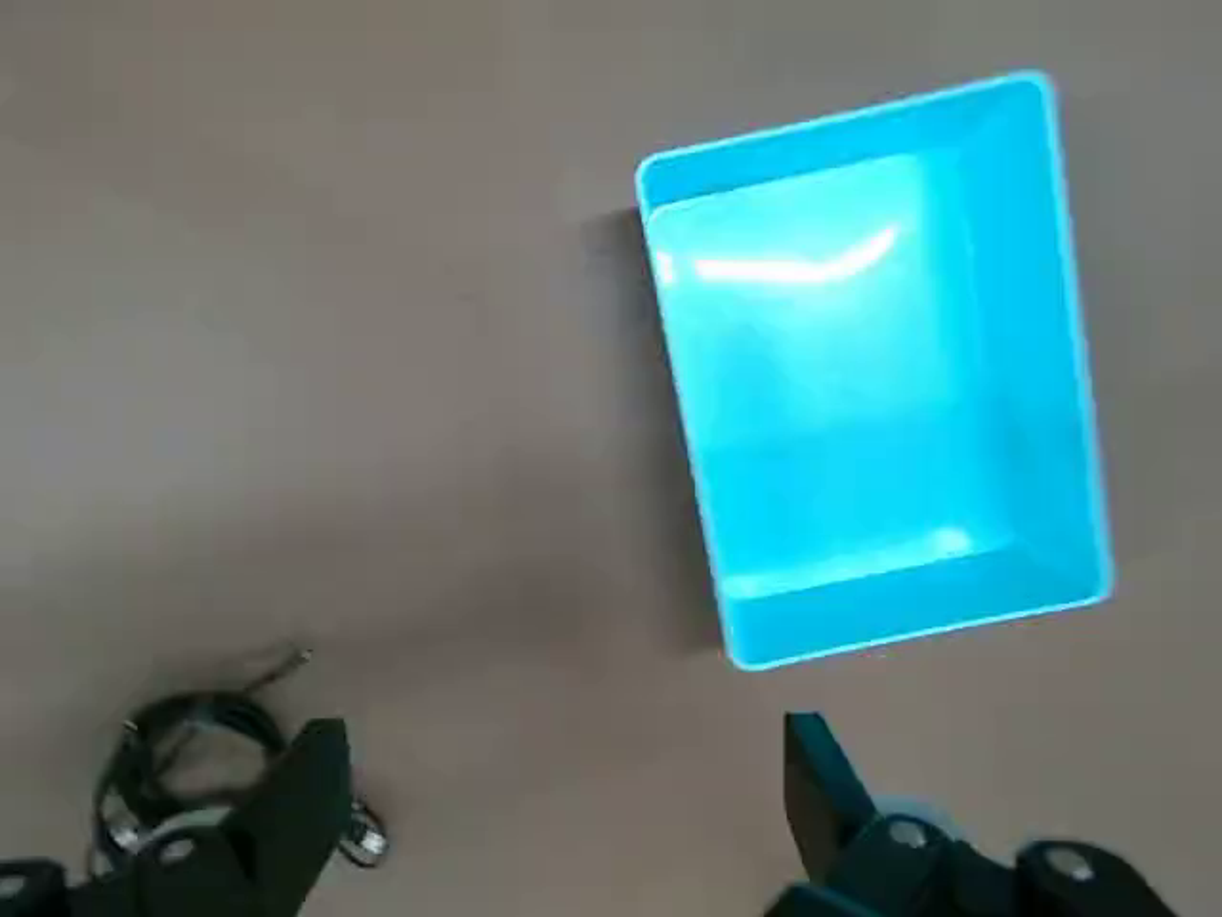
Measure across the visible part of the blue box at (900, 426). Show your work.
Actual span ≈ 32.5 cm
Edge pixels: (839, 115), (941, 631)
Span in pixels = √((941 - 839)² + (631 - 115)²) = 526 px
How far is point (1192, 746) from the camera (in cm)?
57.6
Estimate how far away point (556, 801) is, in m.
0.59
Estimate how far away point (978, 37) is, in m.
0.51
